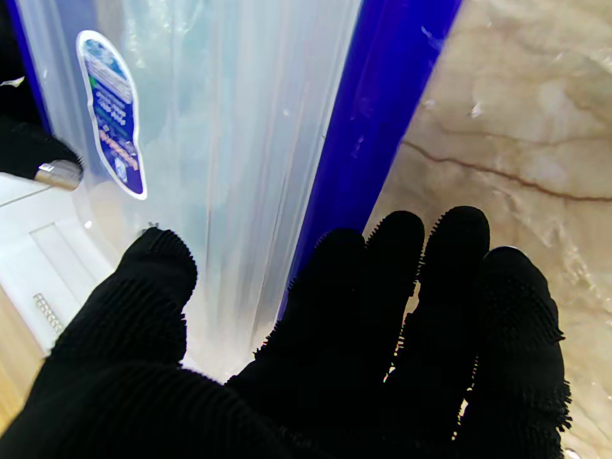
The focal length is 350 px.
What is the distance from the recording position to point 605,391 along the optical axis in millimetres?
116

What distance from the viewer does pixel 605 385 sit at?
0.379 feet

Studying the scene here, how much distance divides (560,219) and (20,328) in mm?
454

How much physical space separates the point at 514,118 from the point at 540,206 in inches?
1.14

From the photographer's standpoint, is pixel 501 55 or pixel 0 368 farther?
pixel 0 368

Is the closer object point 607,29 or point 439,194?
point 607,29

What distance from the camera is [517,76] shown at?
0.332 ft

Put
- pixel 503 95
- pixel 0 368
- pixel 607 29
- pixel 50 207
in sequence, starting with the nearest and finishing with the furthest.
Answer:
1. pixel 607 29
2. pixel 503 95
3. pixel 0 368
4. pixel 50 207

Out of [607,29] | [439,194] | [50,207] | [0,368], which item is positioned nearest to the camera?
[607,29]

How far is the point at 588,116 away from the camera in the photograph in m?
0.094

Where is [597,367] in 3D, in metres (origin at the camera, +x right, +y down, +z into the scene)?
(0.099, 0.047, 0.115)

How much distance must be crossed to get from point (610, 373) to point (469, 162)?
85 millimetres

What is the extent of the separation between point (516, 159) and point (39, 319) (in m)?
0.441

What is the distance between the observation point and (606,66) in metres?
0.088

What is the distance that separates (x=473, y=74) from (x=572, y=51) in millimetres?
25

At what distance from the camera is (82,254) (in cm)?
41.2

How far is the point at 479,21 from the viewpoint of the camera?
103mm

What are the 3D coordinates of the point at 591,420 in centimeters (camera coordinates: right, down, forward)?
(10.5, 7.0, 12.3)

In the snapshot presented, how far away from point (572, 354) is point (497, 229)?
0.051 m

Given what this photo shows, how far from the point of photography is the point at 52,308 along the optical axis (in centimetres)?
37.0

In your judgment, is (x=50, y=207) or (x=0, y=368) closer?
(x=0, y=368)

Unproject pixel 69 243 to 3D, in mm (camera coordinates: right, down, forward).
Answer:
(-281, 17, 415)

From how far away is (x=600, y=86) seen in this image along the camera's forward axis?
0.090 metres
